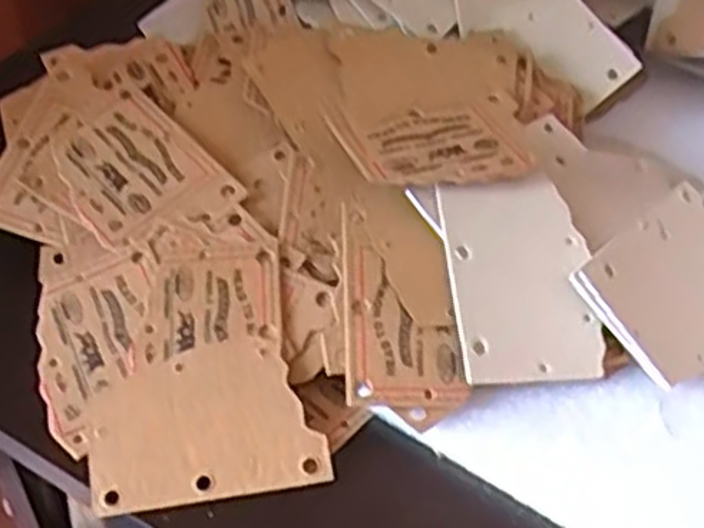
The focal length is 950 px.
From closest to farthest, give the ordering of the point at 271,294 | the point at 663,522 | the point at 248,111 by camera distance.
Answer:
the point at 663,522 < the point at 271,294 < the point at 248,111

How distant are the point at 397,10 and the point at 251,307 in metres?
0.16

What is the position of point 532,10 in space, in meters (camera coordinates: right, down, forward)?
(0.080, -0.112, 0.427)

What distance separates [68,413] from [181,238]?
0.08 metres

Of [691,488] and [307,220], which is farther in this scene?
[307,220]

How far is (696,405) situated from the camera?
1.108ft

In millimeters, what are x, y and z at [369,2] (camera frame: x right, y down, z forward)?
(8, -117, 428)

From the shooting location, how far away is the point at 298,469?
32.0 cm

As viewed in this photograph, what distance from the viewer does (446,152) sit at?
1.191 feet

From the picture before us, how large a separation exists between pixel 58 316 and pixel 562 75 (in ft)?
0.77

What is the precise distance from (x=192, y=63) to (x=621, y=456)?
23.7cm

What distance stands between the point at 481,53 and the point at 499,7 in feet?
0.10

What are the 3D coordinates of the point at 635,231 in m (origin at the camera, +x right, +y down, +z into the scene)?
(0.107, -0.012, 0.366)

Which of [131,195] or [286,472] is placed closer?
[286,472]

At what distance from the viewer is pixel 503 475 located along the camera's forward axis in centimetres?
32.4

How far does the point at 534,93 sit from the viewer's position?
1.321 ft

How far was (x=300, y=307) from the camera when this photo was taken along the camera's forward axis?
34.7cm

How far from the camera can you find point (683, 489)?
32.1 cm

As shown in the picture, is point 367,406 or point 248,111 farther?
point 248,111

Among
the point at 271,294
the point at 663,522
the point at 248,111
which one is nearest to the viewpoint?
the point at 663,522

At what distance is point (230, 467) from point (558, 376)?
4.66 inches

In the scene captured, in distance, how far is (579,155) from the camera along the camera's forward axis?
387 mm

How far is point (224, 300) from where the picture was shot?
1.133 ft
